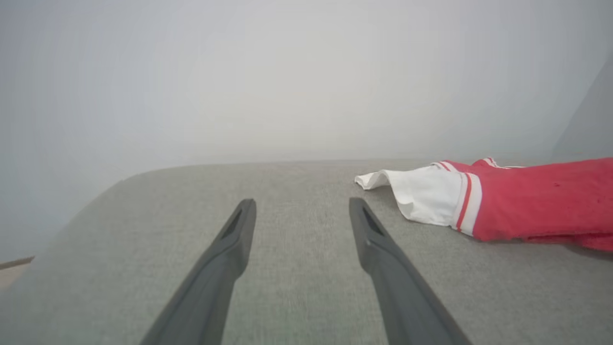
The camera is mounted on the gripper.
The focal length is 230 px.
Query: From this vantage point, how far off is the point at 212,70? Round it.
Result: Somewhere near 46 centimetres.
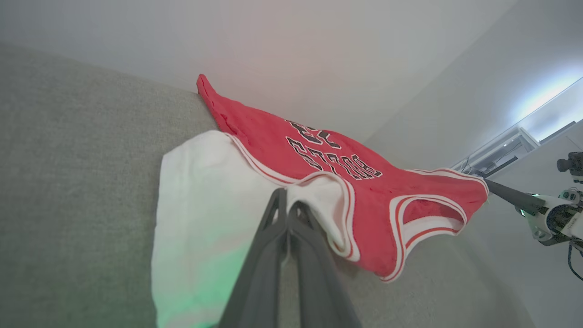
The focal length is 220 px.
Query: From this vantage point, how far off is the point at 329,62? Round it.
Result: Somewhere near 48 centimetres.
